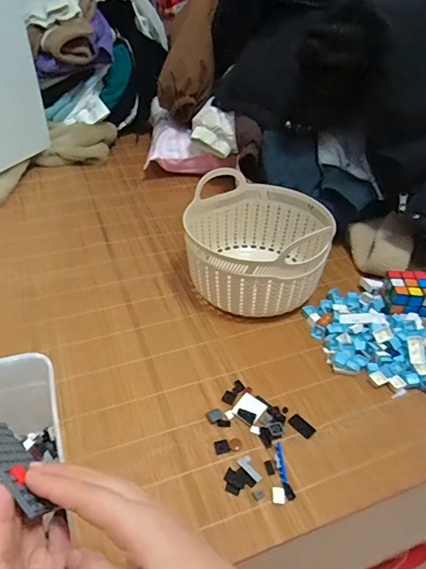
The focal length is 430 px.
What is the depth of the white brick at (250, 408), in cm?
52.5
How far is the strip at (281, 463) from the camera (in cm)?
47.7
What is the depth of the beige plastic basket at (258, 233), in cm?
68.6
